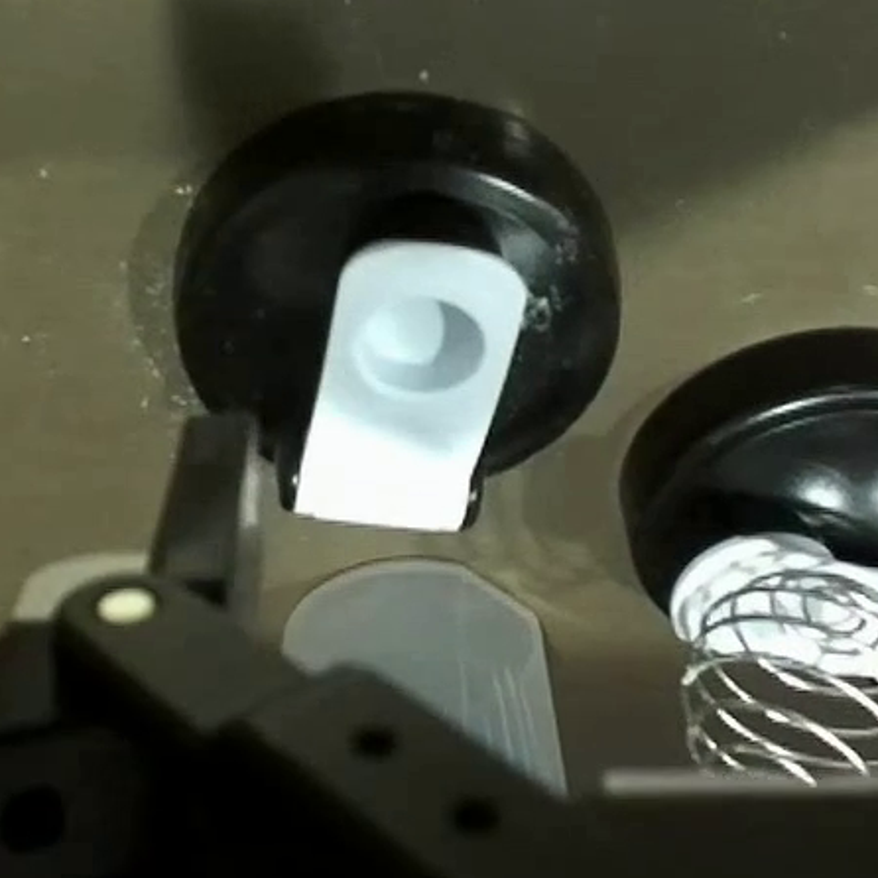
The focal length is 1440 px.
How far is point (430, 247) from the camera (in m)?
0.26
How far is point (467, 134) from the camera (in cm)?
28.5
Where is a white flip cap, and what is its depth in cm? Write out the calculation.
Position in the image: (424, 296)
Edges: (323, 368), (496, 405)
Size in pixels = sqrt((496 - 323)**2 + (405 - 368)**2) = 177 px
Actual size ~ 3.4 cm
Distance = focal length * actual size / size in pixels = 1440 * 3.4 / 177 = 27.7 cm
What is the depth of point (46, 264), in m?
0.32
